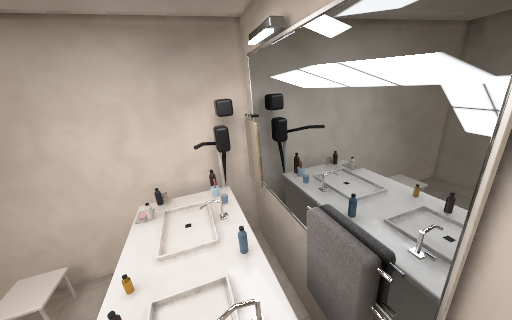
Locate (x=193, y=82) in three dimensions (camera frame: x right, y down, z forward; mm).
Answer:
(-647, -802, 2087)

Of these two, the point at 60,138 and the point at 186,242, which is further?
the point at 60,138

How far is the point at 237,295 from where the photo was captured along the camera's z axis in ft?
3.601

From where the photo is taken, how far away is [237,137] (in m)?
2.417

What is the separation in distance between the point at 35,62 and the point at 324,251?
2.606 m

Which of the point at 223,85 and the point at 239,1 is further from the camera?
the point at 223,85

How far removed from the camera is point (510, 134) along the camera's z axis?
1.524 feet

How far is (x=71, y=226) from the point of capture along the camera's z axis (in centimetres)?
210.6

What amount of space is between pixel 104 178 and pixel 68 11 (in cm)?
144.9

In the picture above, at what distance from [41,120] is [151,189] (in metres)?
1.101

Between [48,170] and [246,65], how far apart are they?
2.164m

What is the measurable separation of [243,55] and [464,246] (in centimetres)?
220.7

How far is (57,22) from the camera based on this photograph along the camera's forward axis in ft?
5.354

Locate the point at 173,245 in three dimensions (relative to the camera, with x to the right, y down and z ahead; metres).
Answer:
(-0.612, 0.634, 1.496)

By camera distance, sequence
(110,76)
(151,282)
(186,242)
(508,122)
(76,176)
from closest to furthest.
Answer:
1. (508,122)
2. (151,282)
3. (186,242)
4. (110,76)
5. (76,176)

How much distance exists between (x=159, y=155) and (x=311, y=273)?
1834 millimetres

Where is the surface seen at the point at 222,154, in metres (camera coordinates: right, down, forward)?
(-0.374, -0.061, 2.249)

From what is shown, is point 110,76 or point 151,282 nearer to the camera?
point 151,282

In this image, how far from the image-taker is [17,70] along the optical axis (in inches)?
64.45

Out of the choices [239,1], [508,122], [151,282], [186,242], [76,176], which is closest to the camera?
[508,122]

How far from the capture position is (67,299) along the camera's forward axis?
2129mm

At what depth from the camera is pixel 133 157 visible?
6.915 feet

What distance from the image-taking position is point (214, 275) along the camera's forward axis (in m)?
1.229
